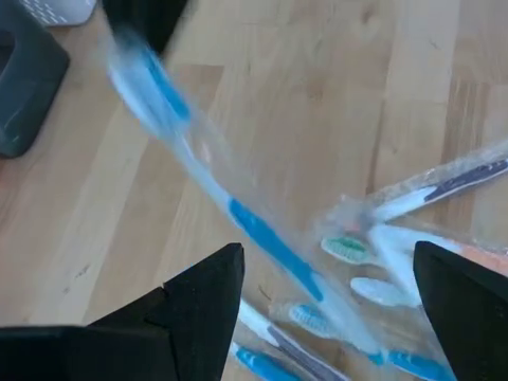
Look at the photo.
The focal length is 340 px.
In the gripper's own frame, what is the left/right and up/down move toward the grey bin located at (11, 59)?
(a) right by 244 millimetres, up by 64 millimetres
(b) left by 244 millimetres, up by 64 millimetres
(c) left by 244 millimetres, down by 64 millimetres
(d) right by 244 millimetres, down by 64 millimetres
(b)
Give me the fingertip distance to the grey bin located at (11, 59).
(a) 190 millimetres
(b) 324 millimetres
(b)
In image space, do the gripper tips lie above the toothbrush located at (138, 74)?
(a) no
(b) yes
(a)
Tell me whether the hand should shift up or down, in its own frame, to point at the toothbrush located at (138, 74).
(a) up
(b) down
(a)
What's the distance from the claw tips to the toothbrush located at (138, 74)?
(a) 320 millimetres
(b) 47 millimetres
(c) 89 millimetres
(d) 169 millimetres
(c)
